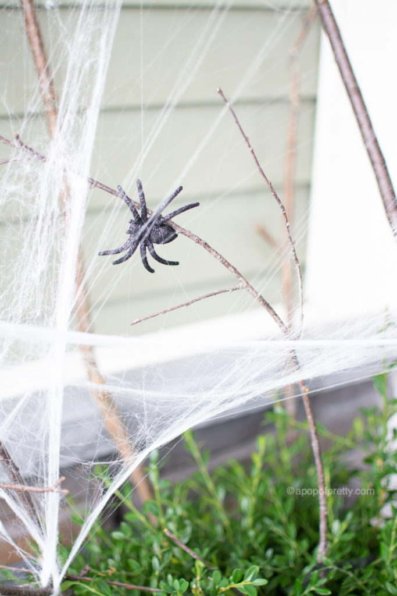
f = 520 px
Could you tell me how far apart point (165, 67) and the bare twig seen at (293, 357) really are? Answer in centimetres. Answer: 43.0 centimetres
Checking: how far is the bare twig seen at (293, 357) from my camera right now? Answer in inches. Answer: 18.4 inches
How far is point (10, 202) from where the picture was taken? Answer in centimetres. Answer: 50.0 centimetres
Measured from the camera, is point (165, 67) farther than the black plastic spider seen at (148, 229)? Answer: yes
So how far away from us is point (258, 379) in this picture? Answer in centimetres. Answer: 48.6 centimetres
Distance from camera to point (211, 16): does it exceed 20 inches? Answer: yes
